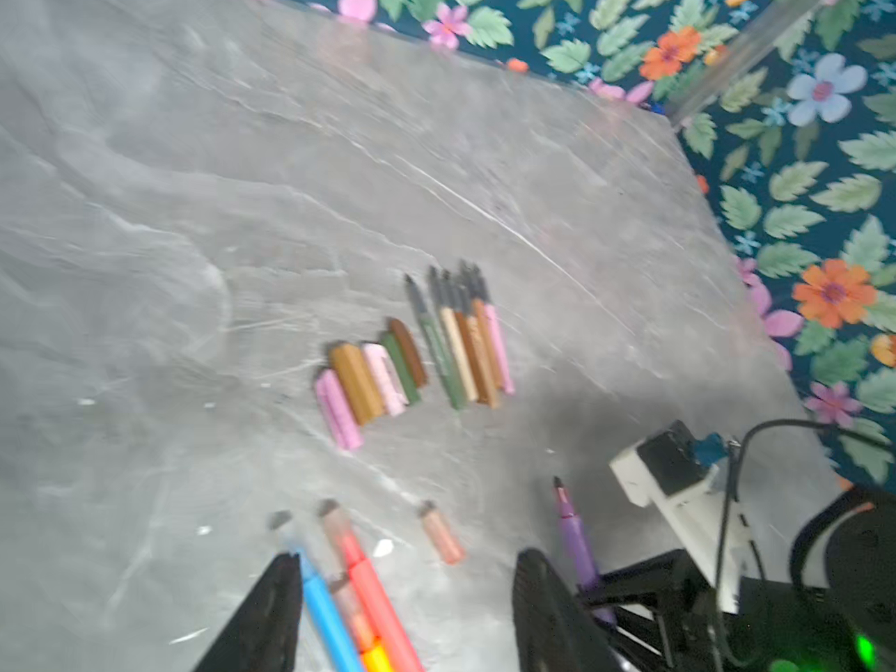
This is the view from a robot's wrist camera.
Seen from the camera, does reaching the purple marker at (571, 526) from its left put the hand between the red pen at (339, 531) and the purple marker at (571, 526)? Yes.
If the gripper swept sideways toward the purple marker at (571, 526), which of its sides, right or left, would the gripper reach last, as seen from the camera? Right.
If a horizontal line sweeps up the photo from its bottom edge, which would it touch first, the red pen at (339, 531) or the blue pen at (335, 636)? The blue pen.
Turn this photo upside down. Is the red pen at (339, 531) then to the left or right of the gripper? Right.
